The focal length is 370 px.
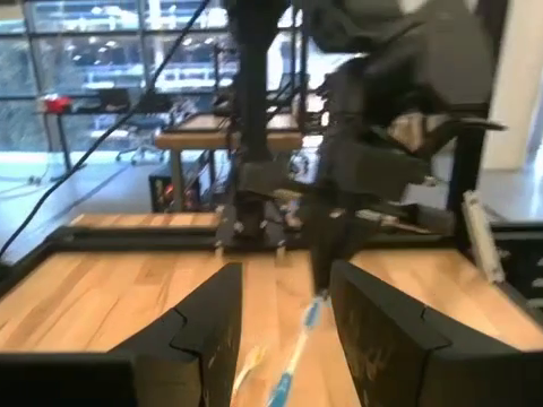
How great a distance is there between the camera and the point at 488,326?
45.7cm

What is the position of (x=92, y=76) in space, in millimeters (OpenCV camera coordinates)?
(-2146, -1522, 4283)

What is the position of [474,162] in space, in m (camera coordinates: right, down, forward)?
(0.325, -0.066, 0.598)

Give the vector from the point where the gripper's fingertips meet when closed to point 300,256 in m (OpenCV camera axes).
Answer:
(0.043, 0.070, 0.521)

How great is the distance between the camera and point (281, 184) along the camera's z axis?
0.32m

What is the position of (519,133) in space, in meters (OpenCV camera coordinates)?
(2.569, -0.721, 3.872)

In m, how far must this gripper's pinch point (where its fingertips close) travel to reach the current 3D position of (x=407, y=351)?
0.05

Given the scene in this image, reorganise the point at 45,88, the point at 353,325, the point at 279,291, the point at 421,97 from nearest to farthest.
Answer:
the point at 353,325
the point at 421,97
the point at 279,291
the point at 45,88

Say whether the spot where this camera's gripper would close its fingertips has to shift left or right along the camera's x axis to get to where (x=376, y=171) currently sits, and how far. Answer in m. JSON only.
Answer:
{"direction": "right", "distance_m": 0.066}

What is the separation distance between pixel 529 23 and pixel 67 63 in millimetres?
4935

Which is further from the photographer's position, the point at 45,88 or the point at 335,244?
the point at 45,88

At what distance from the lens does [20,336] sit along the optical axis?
0.43 metres

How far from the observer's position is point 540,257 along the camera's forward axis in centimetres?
65.4

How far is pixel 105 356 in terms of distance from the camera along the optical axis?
0.112 ft

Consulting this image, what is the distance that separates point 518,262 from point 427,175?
533 mm

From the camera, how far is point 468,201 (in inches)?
24.10

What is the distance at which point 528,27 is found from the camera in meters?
3.59

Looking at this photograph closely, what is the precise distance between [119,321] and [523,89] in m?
4.47

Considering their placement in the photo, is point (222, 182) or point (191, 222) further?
point (222, 182)

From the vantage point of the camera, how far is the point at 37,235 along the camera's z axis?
8.587 ft

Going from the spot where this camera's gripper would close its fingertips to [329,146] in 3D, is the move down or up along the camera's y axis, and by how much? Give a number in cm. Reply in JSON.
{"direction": "up", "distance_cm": 6.7}

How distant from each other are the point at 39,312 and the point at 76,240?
0.661 feet

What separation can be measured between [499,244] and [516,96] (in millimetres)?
3934

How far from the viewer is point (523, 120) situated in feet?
12.59

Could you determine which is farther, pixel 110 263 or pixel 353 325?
pixel 110 263

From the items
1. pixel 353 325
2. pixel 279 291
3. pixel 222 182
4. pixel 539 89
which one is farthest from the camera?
pixel 539 89

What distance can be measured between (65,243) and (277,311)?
0.42m
